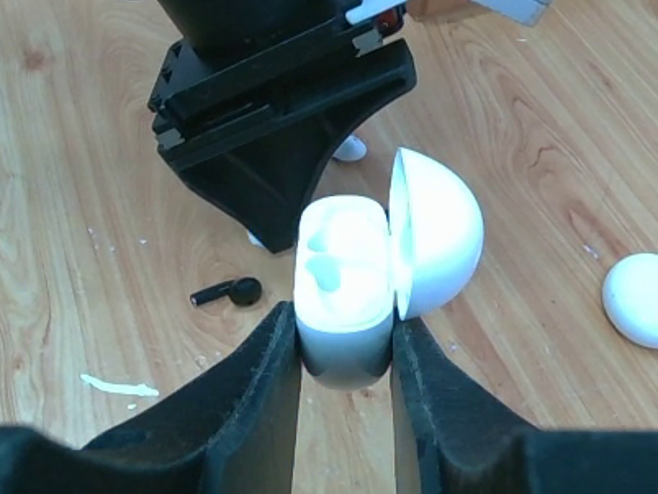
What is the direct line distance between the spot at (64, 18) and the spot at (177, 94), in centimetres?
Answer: 21.6
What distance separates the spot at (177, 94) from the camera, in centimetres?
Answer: 22.7
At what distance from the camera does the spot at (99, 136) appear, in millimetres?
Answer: 350
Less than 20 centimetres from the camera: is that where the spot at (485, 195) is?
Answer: Nope
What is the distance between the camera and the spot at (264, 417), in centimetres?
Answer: 9.2
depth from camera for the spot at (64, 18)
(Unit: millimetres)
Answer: 395
